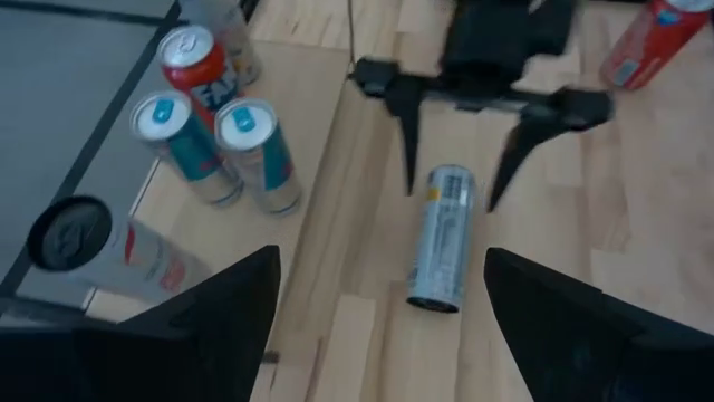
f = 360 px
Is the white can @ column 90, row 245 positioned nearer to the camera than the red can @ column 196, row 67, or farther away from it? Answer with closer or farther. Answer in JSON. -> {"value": "closer"}
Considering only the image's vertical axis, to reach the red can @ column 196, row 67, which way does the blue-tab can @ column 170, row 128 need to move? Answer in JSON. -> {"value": "up"}
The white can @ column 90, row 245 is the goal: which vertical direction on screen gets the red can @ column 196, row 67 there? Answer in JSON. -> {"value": "down"}
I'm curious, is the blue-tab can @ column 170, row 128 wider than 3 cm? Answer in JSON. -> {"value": true}
